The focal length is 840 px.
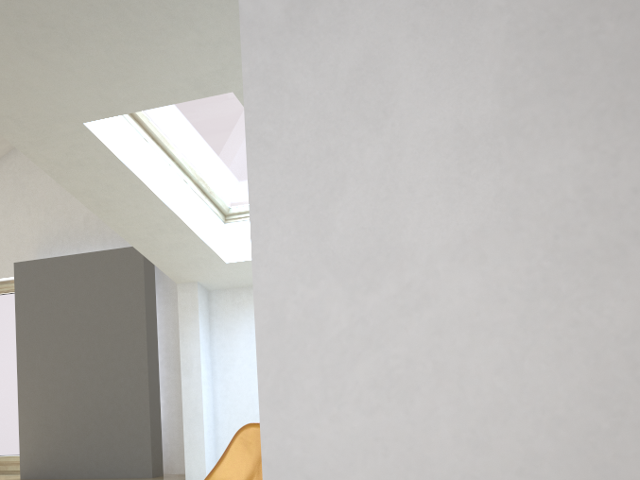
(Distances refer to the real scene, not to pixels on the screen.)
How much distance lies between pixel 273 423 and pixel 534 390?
9.0 inches

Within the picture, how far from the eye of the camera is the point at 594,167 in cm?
65

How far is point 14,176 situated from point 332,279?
927 cm

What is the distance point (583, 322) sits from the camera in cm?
64

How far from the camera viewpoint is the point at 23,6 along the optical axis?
4444 millimetres

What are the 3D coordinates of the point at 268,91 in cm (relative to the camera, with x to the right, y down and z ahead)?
(-5, -13, 77)

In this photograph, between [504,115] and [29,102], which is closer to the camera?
[504,115]

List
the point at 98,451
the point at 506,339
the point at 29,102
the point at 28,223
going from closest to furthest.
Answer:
the point at 506,339
the point at 29,102
the point at 98,451
the point at 28,223

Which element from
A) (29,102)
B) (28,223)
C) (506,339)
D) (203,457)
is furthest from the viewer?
(28,223)

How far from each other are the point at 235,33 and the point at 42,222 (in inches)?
211

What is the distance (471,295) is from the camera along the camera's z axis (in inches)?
26.6

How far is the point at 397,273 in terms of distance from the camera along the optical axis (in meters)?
0.70

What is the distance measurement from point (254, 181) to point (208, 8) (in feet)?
12.4

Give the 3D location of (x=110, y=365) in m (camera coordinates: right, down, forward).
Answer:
(-2.06, 1.23, 8.15)

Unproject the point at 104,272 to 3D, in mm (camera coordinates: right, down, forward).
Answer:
(-2129, 327, 8311)

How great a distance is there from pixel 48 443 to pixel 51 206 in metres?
2.52

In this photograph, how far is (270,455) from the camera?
0.72 m

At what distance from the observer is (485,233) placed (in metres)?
0.68

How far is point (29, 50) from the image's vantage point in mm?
4737

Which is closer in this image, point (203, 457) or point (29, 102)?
point (29, 102)

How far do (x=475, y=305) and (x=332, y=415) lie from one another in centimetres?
15

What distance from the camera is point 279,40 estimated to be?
78cm

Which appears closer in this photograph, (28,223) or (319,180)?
(319,180)
